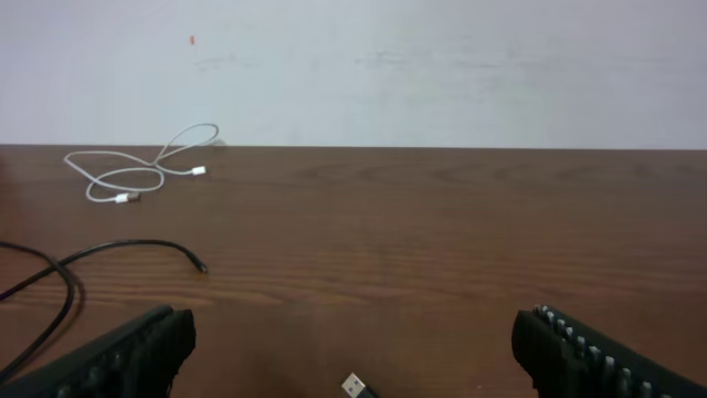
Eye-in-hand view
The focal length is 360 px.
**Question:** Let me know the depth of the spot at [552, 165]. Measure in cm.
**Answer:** 58.1

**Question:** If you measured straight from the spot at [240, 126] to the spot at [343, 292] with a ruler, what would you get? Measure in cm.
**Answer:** 37.6

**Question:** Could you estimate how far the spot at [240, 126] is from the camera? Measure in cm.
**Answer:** 59.0

